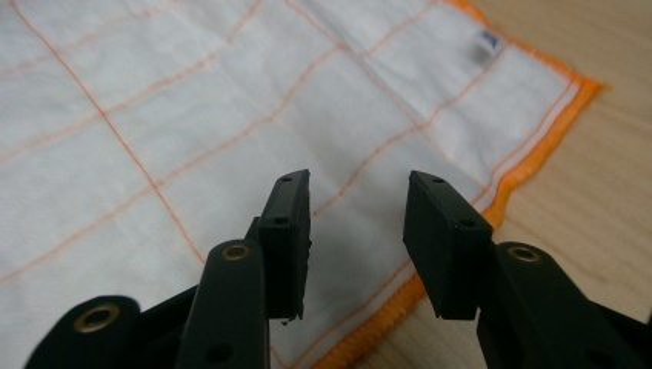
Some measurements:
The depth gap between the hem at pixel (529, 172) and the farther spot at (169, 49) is 2.2 cm.
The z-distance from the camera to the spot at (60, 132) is 13.4 cm.
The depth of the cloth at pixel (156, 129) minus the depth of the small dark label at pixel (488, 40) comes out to -3.5 cm.
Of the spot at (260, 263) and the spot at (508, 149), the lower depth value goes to the spot at (260, 263).
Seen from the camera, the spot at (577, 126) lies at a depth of 14.9 cm.
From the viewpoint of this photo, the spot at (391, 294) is 11.2 cm away.
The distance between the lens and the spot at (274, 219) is 7.3 cm.
